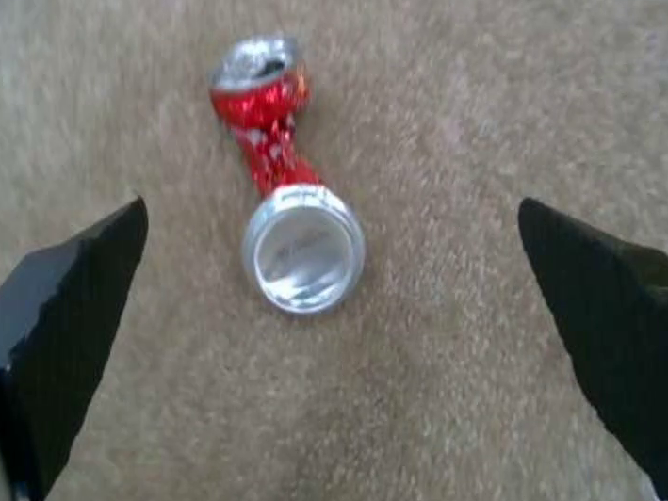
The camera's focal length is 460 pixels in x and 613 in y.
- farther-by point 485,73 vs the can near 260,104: 4.4 cm
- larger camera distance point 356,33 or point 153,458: point 356,33
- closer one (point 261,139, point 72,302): point 72,302
